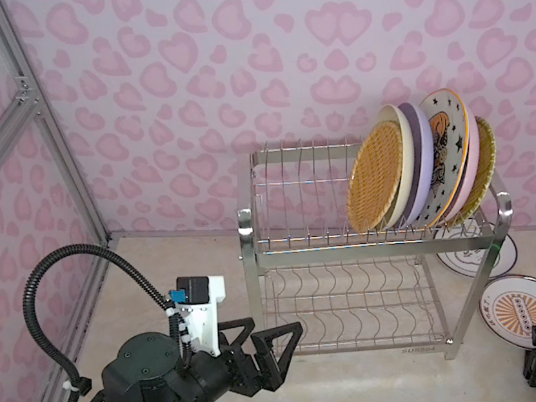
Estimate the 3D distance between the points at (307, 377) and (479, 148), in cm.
54.0
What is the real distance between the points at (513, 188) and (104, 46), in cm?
94.0
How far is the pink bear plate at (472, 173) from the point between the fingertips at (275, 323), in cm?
34.7
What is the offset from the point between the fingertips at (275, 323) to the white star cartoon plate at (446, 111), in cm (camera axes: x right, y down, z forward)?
25.6, -31.5, 11.4
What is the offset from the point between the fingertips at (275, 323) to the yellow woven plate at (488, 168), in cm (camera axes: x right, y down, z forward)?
30.5, -21.8, 7.2
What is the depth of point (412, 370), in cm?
98.4
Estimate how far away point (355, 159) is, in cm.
84.4
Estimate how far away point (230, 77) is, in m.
0.963
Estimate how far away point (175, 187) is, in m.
1.163
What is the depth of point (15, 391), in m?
0.928
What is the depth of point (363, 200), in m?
0.815
